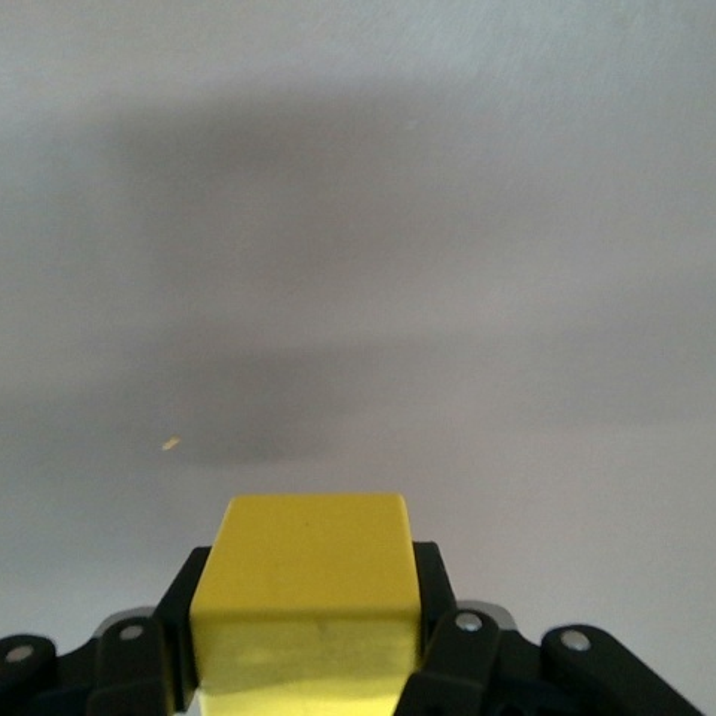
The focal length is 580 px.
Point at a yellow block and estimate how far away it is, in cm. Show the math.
Location: (305, 610)
Edge pixels: (191, 604), (419, 604)
Apparent span = 419 - 191 = 228 px
Actual span ≈ 4.7 cm
Depth = focal length × actual span / apparent span = 580 × 4.7 / 228 = 12.0 cm
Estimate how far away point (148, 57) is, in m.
0.225
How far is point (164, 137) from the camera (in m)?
0.238
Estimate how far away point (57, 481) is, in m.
0.328
